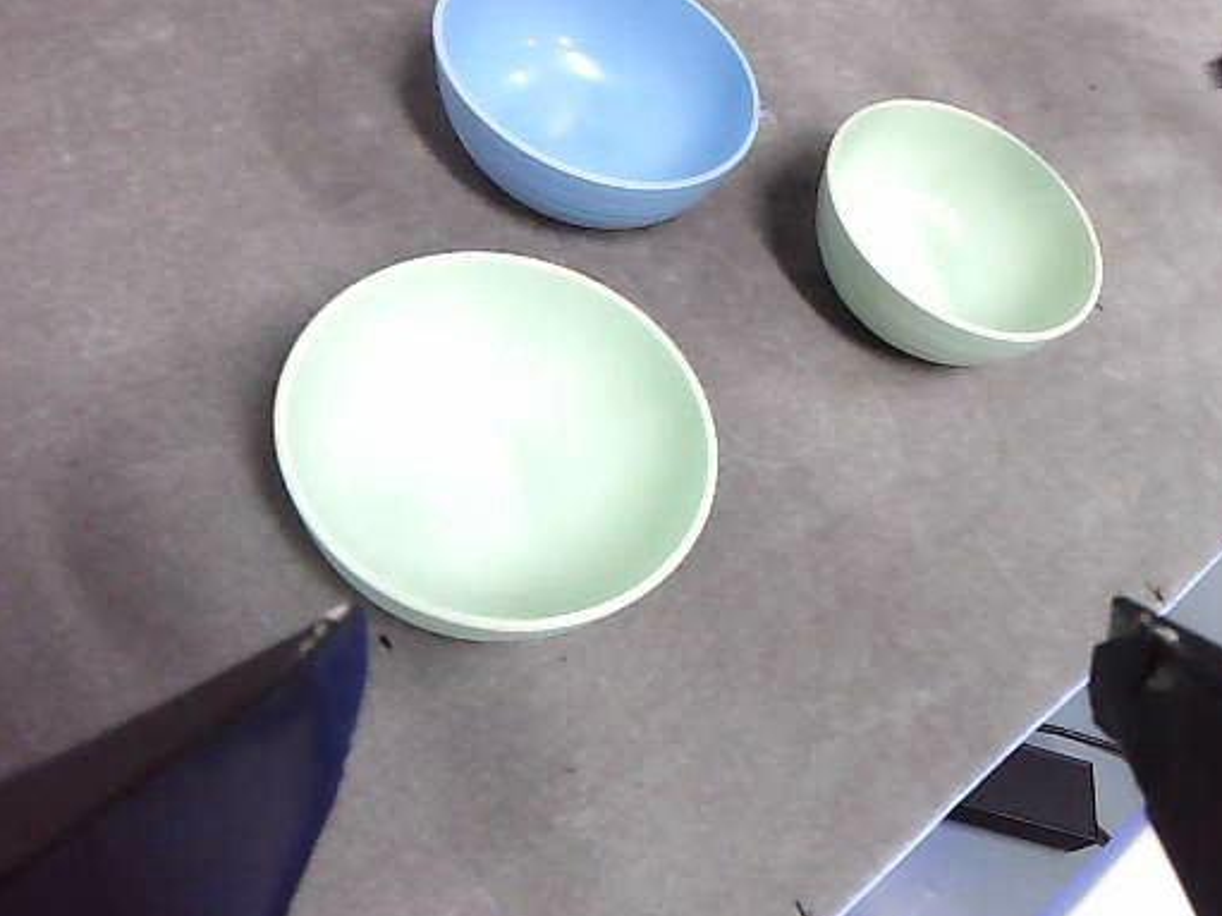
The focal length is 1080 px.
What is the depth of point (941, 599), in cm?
43.3
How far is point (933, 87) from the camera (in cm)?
62.1
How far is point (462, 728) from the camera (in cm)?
34.3
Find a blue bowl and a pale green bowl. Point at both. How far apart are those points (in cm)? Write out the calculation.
Blue bowl: pixel (601, 94), depth ≈ 50.1 cm
Pale green bowl: pixel (493, 436), depth ≈ 38.8 cm
Gap in the image plane ≈ 15.8 cm
Depth gap = 50.1 − 38.8 = 11.3 cm
Distance = √(gap in the image plane² + depth gap²) = √(15.8² + 11.3²) = 19.4 cm
